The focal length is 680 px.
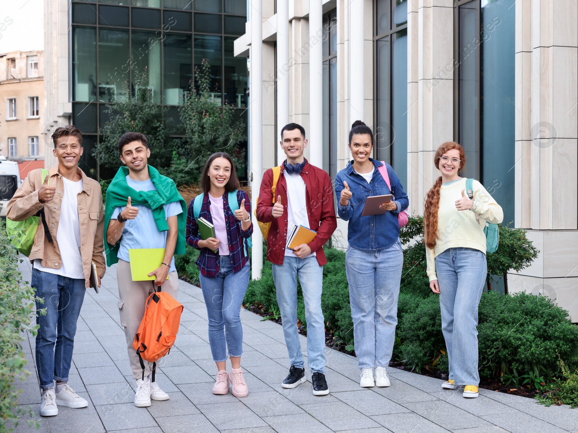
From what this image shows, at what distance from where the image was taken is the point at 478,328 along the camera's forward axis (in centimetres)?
573

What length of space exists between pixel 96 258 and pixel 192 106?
1789cm

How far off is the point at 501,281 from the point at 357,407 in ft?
17.2

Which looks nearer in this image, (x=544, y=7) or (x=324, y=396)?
(x=324, y=396)

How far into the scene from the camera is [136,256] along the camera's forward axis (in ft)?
16.6

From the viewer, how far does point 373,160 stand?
572cm

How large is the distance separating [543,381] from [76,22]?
1057 inches

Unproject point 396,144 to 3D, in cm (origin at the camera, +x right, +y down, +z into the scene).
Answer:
(209, -141, 1315)

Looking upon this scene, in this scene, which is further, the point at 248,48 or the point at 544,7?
the point at 248,48

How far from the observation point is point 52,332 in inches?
194

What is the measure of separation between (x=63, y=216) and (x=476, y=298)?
321 cm

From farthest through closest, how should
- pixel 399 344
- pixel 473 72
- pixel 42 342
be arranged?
1. pixel 473 72
2. pixel 399 344
3. pixel 42 342

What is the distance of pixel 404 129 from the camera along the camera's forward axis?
12.7m

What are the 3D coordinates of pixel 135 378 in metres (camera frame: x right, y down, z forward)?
(-1.18, 1.25, 5.23)

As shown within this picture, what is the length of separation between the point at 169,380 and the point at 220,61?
25500mm

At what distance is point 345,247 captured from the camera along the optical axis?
12266mm

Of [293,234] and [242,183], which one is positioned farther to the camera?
[242,183]

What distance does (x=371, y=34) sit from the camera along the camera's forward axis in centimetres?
1369

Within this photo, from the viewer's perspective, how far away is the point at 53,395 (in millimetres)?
4986

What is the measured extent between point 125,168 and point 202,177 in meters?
0.62

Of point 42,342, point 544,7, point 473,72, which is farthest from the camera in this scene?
point 473,72

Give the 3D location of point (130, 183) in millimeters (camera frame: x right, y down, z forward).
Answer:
(-1215, -255, 5204)

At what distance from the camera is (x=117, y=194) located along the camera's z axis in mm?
5116
